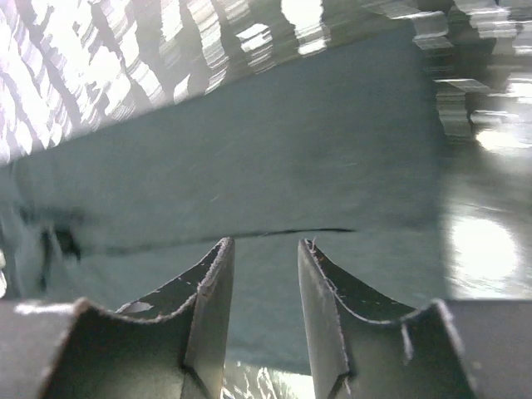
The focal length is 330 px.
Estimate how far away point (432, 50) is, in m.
0.162
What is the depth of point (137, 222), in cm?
33.2
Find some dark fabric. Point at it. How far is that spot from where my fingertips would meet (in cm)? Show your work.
Where the fingertips would meet: at (265, 245), depth ≈ 14.9 cm
Dark fabric: at (326, 140), depth ≈ 20.6 cm
Forward = object depth - fingertip depth = 20.6 - 14.9 = 5.7 cm
Right of the fingertips ≈ 3.8 cm
Down from the fingertips ≈ -5.9 cm
Total distance = √(forward² + right² + down²) = √(5.7² + 3.8² + (-5.9)²) = 9.0 cm
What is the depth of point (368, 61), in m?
0.178
